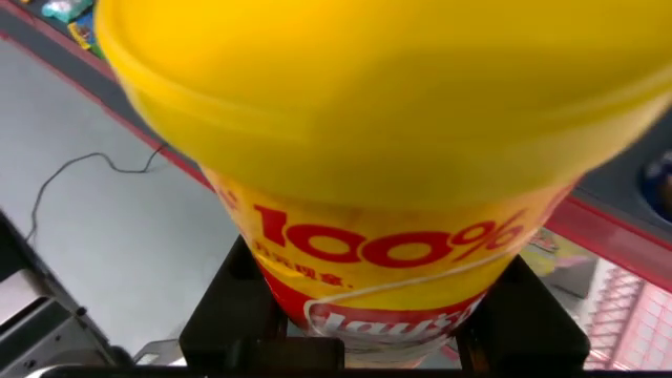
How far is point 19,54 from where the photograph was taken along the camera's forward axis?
5.714 feet

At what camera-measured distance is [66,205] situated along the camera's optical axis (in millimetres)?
1376

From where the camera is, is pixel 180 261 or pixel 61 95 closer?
pixel 180 261

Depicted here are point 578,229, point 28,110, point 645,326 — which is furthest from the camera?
point 28,110

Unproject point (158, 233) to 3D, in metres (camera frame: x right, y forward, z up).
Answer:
(-0.650, 1.274, -0.163)

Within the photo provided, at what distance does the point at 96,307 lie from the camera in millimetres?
1205

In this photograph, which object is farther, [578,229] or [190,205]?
[190,205]

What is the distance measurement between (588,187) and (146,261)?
1333mm

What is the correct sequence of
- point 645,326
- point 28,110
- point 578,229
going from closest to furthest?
point 578,229 < point 645,326 < point 28,110

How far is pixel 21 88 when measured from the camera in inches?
64.84

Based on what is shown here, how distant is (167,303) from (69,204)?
0.62 metres

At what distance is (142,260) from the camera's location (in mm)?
1245

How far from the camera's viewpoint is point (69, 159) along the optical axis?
4.785 ft

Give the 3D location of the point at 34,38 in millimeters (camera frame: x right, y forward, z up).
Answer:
(-1478, 1701, 748)

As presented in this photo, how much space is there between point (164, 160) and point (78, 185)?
0.37 metres

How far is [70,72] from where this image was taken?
1586 mm

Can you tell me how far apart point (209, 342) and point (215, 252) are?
4.033ft

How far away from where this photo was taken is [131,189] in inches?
53.62

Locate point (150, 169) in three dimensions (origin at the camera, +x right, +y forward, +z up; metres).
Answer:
(-0.735, 1.382, 0.081)

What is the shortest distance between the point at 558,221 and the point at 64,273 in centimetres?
156.0

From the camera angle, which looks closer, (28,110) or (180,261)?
(180,261)

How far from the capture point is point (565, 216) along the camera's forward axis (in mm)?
290

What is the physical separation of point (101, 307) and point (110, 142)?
0.68 meters
